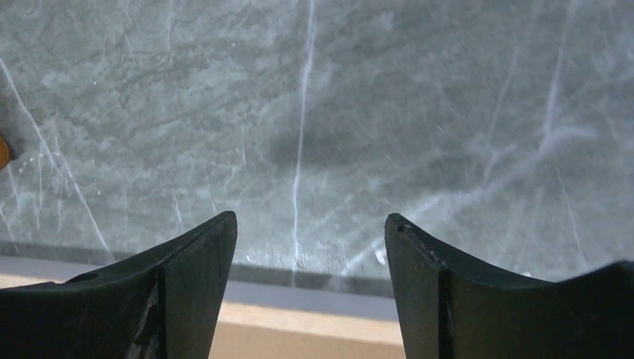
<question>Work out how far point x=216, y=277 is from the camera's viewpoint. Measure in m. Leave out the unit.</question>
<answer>0.122</answer>
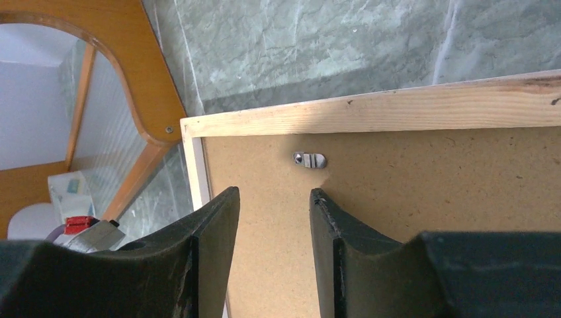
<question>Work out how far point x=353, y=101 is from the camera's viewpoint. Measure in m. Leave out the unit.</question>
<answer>0.119</answer>
